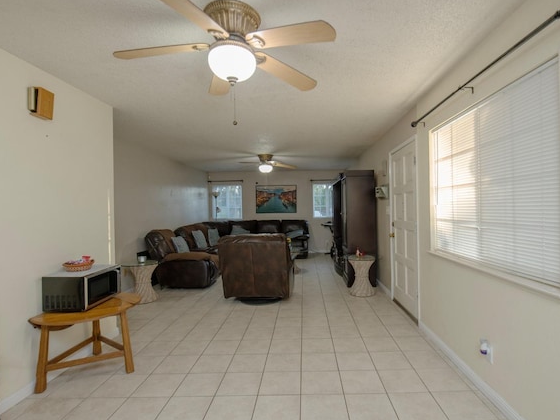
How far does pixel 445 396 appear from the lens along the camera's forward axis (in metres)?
1.96

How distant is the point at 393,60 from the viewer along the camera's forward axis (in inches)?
85.3

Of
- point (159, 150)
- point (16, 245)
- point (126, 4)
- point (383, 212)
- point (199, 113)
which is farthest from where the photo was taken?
point (159, 150)

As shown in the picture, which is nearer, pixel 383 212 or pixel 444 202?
pixel 444 202

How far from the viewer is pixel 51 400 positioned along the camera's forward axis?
6.70ft

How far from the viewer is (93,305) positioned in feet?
7.17

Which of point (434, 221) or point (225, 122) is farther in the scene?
point (225, 122)

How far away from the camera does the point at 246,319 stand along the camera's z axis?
3.50m

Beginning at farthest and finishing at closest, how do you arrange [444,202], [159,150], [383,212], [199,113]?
[159,150] > [383,212] > [199,113] > [444,202]

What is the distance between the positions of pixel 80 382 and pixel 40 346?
1.41 ft

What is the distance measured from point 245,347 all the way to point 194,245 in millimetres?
3461

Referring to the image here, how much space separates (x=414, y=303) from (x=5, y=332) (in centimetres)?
362

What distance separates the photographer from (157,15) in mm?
1640

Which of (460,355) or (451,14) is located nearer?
(451,14)

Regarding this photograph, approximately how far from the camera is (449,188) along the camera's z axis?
250cm

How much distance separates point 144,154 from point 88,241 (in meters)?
2.82

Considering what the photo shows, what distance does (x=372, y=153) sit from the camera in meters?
5.24

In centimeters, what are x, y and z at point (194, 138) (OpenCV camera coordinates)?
(-131, -109, 445)

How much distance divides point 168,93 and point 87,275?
1.73 meters

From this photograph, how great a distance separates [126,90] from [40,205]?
4.01ft

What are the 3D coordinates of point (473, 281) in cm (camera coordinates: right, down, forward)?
(139, 51, 208)

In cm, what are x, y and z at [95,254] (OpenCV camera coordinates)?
(-176, 42, 277)

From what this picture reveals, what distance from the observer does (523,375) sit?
162cm
